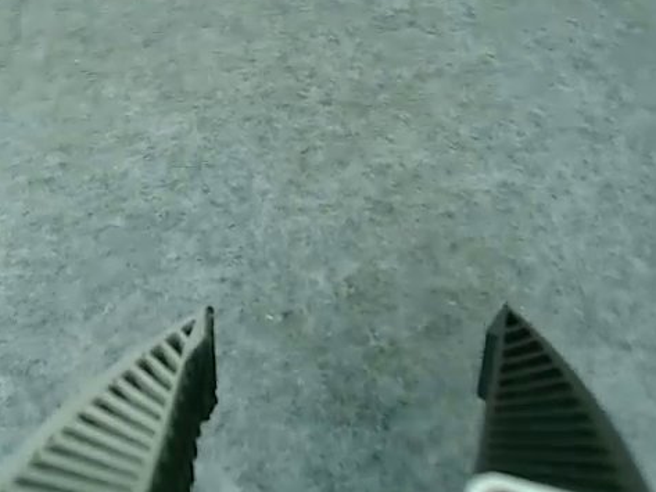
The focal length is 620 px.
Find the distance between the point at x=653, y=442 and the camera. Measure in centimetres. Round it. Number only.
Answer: 24
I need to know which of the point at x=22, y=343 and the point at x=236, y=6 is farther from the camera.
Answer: point at x=236, y=6
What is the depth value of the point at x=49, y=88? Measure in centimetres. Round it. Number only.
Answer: 31
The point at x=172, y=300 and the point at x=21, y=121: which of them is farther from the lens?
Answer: point at x=21, y=121
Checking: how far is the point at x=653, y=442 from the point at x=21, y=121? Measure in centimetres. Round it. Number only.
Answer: 31
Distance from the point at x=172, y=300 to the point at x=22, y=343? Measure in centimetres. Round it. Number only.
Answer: 6
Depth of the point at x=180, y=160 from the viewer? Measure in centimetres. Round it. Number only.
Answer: 29
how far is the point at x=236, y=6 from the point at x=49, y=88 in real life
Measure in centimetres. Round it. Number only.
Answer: 11
